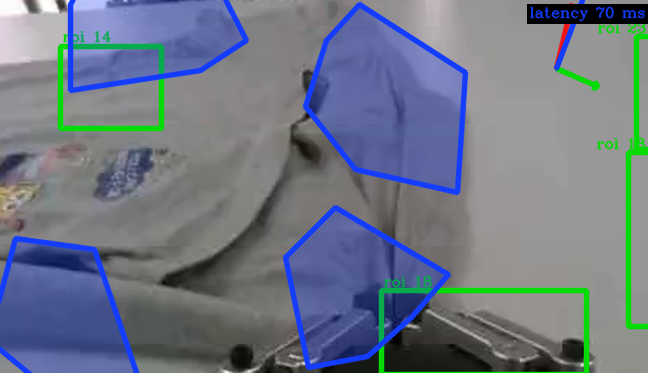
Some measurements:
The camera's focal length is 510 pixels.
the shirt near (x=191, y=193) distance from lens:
320 mm
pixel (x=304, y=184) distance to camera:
314 mm
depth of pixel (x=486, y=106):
360 mm
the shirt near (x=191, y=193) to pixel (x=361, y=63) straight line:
190 mm
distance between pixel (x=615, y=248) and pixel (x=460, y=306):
86 mm
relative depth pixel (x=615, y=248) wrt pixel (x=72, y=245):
-53 mm
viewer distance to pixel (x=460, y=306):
229 mm
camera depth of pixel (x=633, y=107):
334 mm
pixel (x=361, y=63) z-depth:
428 mm
